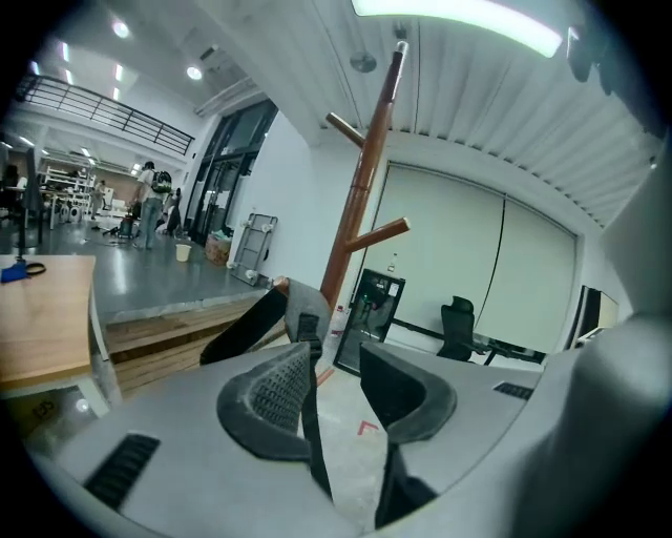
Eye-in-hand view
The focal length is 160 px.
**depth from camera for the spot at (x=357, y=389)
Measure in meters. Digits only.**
1.29

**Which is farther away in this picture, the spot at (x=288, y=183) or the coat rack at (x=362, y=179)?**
spot at (x=288, y=183)

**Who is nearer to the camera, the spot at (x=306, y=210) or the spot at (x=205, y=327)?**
spot at (x=205, y=327)

